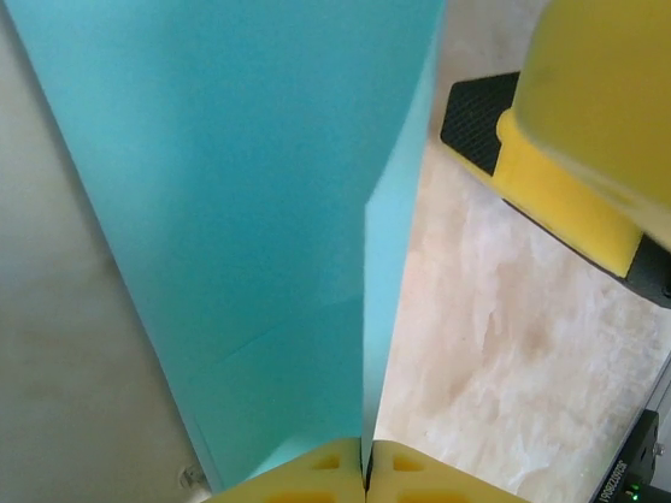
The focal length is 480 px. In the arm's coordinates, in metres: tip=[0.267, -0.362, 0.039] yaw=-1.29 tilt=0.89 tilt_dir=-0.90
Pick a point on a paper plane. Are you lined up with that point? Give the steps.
Paper plane: at (252, 229)
Going straight down, the gripper lands at: (317, 443)
Offset right in the picture ≈ -0.012 m
Offset up in the picture ≈ 0.046 m
Picture right, in the arm's axes = (cos(yaw), sin(yaw)) = (cos(-1.29), sin(-1.29)) = (0.277, -0.961)
Picture up, in the arm's axes = (-sin(yaw), cos(yaw)) = (0.961, 0.277)
Move = offset right · picture right + offset up · picture up = -0.012 · (0.277, -0.961) + 0.046 · (0.961, 0.277) = (0.041, 0.024) m
Goal = tip + move = (0.267, -0.362) + (0.041, 0.024) = (0.308, -0.338) m
Length of the move = √(0.041² + 0.024²) = 0.048 m
Lined up (within 0.02 m)? 0.048 ≥ 0.02, so no
